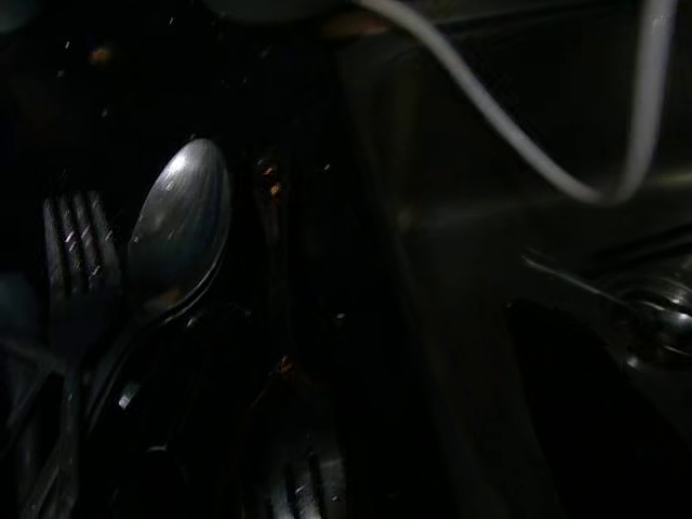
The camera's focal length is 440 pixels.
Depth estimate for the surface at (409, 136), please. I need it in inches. Depth: 12.9 inches.
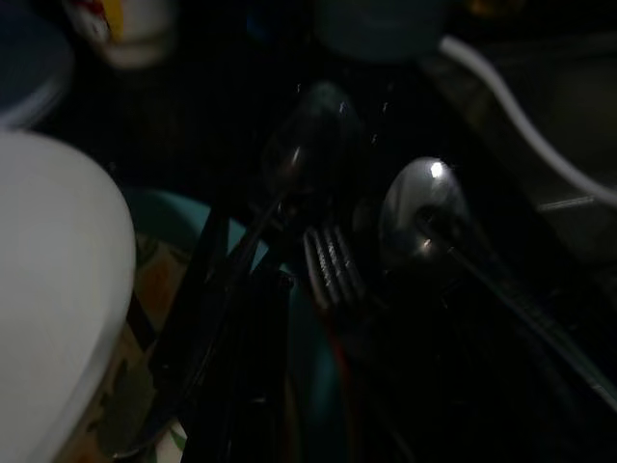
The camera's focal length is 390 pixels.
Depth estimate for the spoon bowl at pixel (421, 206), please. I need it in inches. Depth: 6.5 inches.
